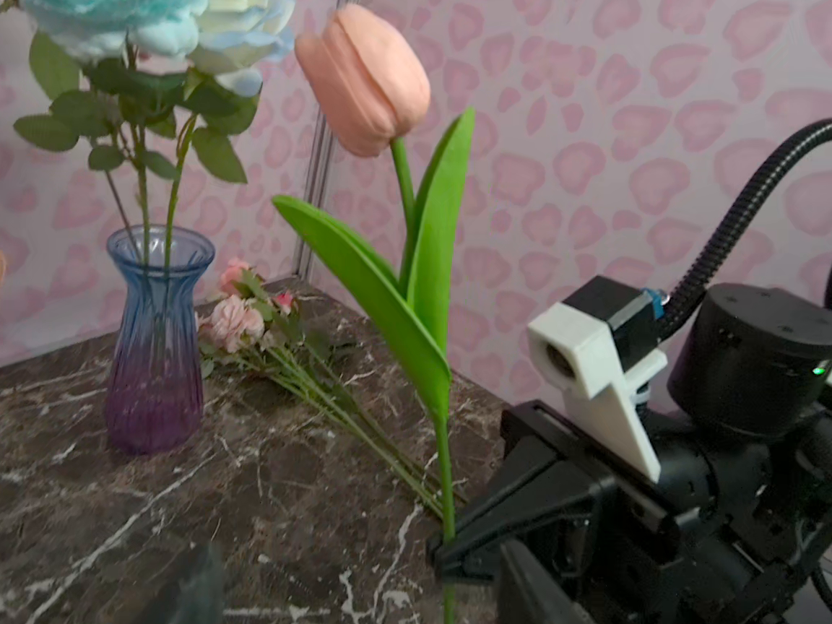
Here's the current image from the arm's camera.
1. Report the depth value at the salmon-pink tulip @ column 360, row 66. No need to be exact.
15cm
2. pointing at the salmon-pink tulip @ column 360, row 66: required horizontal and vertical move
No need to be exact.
Right: 0cm; up: 8cm
